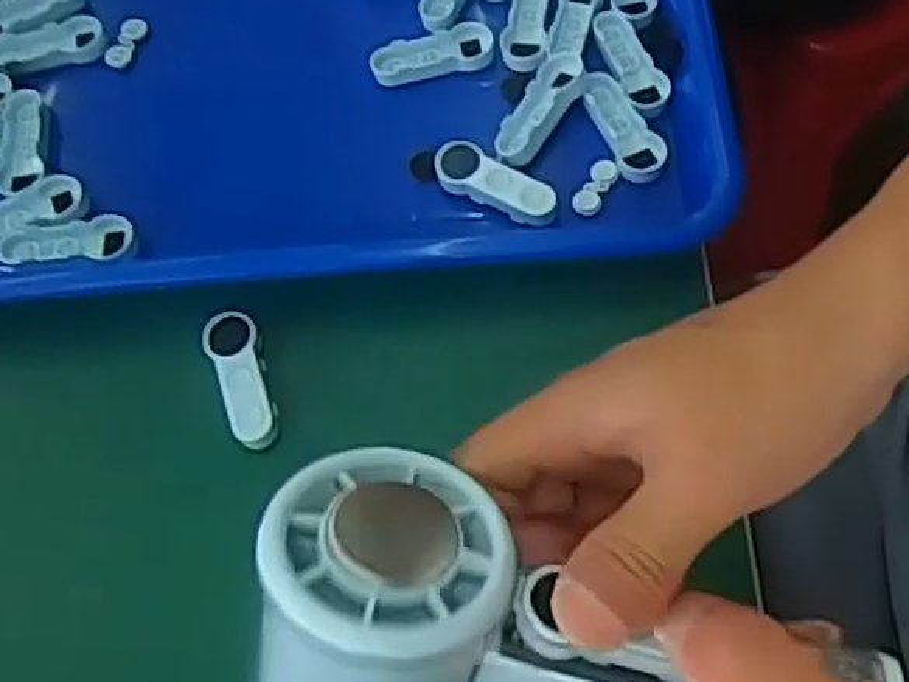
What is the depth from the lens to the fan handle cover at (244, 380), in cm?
36.5
